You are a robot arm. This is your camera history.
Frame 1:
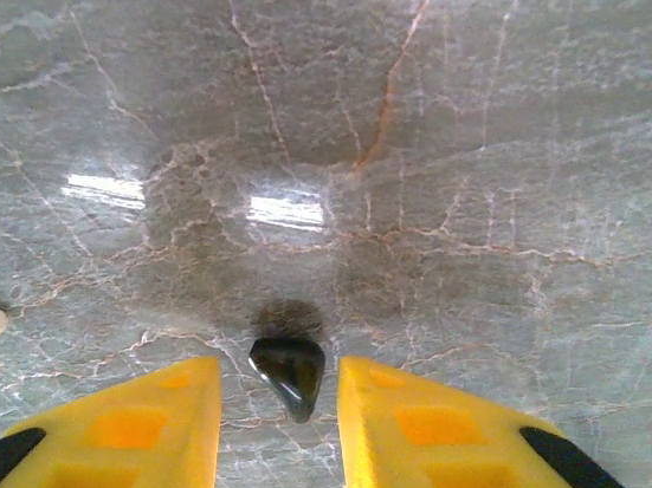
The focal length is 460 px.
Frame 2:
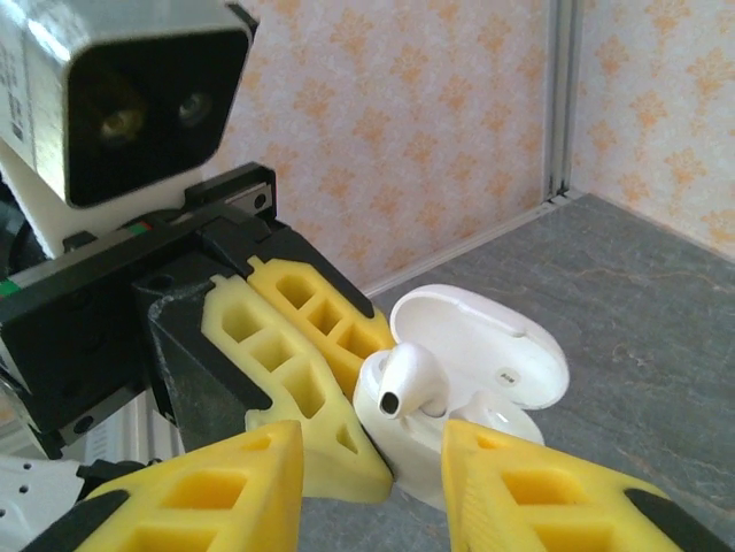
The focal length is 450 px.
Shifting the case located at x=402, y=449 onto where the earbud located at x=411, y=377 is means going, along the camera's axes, 0 cm to the right, 2 cm up and 1 cm back.
